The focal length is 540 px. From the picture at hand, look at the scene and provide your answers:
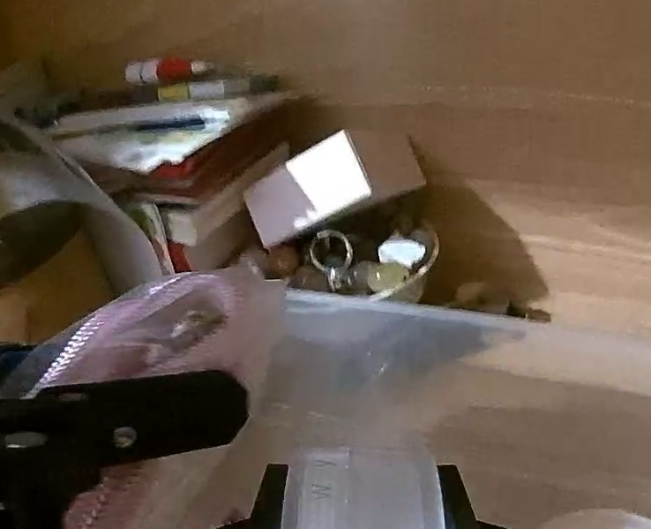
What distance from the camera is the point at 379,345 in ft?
0.73

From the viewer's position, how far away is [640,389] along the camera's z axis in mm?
177

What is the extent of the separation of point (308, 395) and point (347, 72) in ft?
0.59

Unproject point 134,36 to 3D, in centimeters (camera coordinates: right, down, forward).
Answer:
(-13.6, -16.6, 34.9)

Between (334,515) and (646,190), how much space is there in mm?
248

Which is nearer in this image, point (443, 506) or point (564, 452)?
point (443, 506)

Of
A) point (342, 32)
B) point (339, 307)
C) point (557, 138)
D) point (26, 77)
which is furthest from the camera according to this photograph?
point (26, 77)

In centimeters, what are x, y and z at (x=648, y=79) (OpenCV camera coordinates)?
(15.5, -9.7, 22.3)

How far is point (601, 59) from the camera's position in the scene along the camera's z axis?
0.759ft

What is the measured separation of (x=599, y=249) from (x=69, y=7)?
0.41 m

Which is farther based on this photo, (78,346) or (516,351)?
(516,351)

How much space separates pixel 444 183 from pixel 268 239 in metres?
0.11

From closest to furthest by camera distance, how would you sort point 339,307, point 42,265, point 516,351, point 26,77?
point 516,351 < point 339,307 < point 42,265 < point 26,77

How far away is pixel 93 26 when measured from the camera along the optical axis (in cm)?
35.8

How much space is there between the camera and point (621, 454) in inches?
7.69

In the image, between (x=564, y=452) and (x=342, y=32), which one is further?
(x=342, y=32)

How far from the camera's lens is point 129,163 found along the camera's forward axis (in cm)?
24.2

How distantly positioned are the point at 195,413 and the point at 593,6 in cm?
24.6

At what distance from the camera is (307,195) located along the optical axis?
0.871 ft

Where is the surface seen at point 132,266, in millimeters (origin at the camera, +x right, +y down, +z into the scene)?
(-109, -1, 296)

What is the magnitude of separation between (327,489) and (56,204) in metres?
0.26

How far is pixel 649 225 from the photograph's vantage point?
0.26m

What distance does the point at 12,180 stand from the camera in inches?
11.78
